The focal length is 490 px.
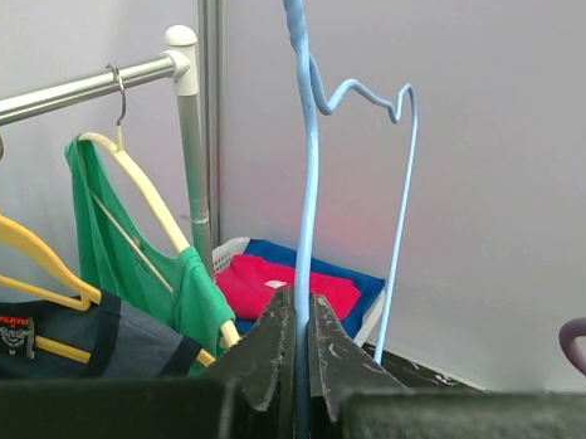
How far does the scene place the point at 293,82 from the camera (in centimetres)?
86.9

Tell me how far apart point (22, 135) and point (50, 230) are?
6.06 inches

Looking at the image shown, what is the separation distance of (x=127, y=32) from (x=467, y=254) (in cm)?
65.4

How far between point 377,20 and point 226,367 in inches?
30.15

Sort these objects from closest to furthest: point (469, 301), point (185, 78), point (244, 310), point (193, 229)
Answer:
point (185, 78) → point (193, 229) → point (244, 310) → point (469, 301)

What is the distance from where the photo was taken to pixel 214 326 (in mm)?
390

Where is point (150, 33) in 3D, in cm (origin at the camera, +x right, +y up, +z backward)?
(-22.5, 29.4, -79.4)

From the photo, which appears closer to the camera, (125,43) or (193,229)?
(193,229)

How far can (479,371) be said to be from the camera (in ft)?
3.013

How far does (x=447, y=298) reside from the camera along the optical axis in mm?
891

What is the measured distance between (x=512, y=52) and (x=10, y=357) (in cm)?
71.3

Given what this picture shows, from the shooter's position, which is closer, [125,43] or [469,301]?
[125,43]

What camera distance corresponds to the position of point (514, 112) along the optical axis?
2.354 feet

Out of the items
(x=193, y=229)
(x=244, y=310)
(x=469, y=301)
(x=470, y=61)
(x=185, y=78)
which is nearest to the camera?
(x=185, y=78)

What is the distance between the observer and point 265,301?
81.3cm

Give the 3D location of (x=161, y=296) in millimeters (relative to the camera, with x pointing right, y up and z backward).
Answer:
(-135, -80, -508)

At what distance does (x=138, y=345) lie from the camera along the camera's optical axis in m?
0.387

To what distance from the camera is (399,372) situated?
84 millimetres

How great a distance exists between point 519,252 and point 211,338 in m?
0.595

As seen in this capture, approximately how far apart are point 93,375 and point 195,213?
234 mm

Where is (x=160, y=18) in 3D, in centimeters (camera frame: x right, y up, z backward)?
(-21.1, 32.0, -80.0)

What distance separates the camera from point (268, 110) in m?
0.916

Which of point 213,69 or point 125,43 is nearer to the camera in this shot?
point 125,43
